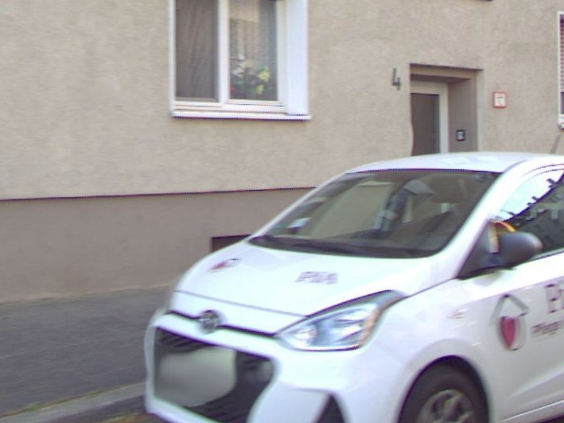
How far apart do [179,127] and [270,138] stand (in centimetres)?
116

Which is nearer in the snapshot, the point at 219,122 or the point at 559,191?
the point at 559,191

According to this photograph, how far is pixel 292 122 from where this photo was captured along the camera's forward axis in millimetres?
8590

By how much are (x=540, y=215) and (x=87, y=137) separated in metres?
3.94

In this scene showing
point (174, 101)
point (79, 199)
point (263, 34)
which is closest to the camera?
point (79, 199)

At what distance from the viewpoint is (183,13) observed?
26.6ft

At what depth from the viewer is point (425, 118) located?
1114cm

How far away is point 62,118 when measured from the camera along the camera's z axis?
677 centimetres

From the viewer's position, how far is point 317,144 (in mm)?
8866

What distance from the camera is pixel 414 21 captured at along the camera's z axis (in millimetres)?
9795

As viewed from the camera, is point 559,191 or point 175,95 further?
point 175,95

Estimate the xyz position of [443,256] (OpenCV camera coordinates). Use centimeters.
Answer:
(71, 19, 382)

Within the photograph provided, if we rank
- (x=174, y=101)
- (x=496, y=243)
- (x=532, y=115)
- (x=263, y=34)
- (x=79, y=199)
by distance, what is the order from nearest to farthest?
1. (x=496, y=243)
2. (x=79, y=199)
3. (x=174, y=101)
4. (x=263, y=34)
5. (x=532, y=115)

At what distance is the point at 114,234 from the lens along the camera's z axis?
726 centimetres

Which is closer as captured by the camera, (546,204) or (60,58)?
(546,204)

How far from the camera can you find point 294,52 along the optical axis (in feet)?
28.3

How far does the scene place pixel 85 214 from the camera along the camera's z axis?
6993 mm

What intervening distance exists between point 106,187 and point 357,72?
11.4ft

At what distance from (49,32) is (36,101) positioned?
611mm

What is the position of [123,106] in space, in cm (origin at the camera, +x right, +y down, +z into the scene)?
(-148, -94, 719)

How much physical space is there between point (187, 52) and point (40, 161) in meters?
2.25

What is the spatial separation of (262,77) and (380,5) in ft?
5.48

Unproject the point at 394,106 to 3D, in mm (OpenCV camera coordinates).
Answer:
(1288, -1203, 9646)
